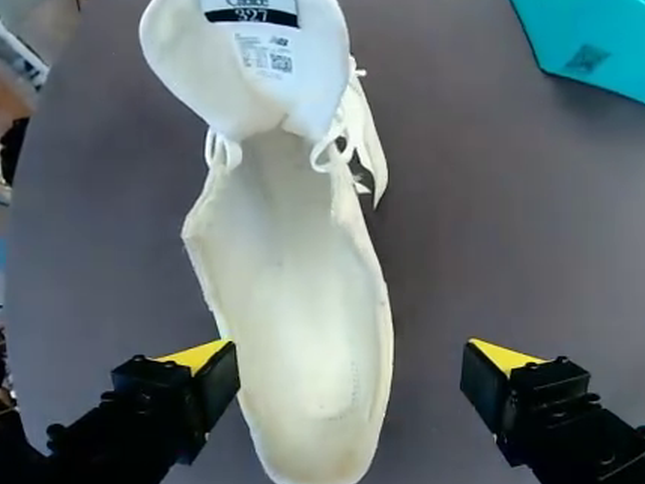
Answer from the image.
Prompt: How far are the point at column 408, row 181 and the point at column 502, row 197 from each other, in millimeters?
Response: About 79 mm.

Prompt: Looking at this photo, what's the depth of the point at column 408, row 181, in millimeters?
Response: About 226 mm from the camera.

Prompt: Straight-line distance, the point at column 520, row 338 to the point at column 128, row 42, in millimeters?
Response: That's roughly 506 mm.

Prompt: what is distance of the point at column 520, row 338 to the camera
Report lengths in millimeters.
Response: 203 mm, roughly.

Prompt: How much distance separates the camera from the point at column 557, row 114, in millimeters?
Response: About 224 mm from the camera.

